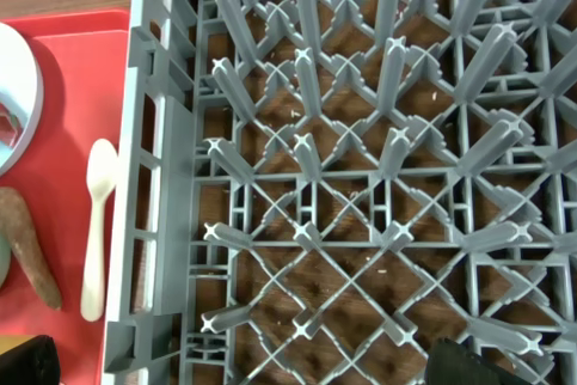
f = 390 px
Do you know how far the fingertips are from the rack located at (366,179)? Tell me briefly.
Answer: About 22.0 centimetres from the rack located at (366,179).
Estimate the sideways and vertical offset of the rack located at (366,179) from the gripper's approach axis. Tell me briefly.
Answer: It's 9.0 centimetres right and 2.4 centimetres down.
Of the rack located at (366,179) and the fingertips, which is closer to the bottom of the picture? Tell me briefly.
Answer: The fingertips are closer to the bottom edge than the rack located at (366,179).
